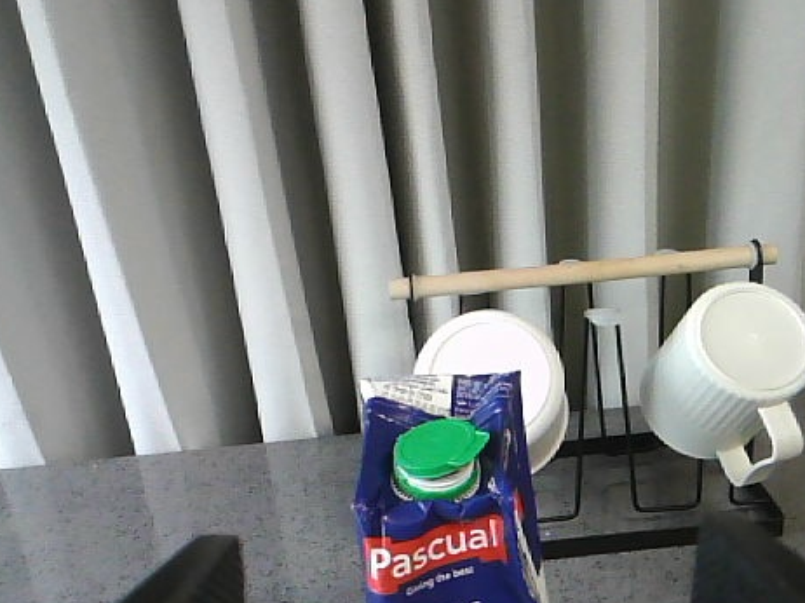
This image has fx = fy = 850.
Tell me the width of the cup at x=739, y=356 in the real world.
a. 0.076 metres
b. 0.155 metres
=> a.
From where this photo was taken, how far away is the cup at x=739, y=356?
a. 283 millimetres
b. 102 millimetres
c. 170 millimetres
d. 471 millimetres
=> d.
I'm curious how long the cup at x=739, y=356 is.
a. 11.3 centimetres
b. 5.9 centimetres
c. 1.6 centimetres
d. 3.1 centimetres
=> a.
